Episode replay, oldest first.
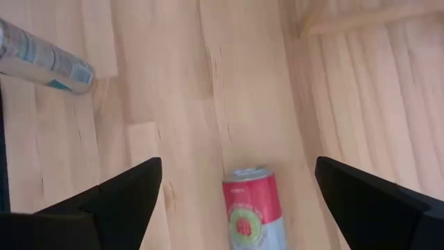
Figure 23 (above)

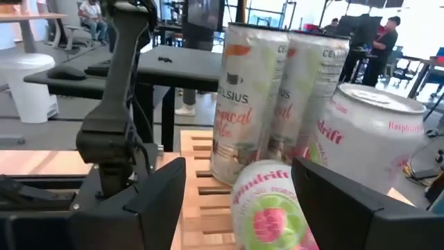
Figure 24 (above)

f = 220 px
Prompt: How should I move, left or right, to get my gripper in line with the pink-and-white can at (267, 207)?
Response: Right

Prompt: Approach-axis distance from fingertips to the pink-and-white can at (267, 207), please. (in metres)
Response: 0.011 m

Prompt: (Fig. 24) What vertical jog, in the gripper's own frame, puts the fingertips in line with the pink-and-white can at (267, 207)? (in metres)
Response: 0.036 m down

